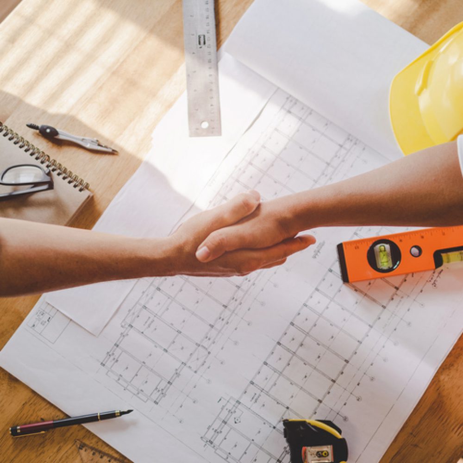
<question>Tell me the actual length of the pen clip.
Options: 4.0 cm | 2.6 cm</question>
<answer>4.0 cm</answer>
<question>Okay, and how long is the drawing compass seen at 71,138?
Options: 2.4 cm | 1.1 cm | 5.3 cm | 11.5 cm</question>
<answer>11.5 cm</answer>
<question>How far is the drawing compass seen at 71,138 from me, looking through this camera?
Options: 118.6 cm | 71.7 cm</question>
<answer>71.7 cm</answer>
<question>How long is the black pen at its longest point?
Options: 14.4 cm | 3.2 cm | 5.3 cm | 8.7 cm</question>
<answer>14.4 cm</answer>
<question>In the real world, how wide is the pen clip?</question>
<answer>0.3 cm.</answer>
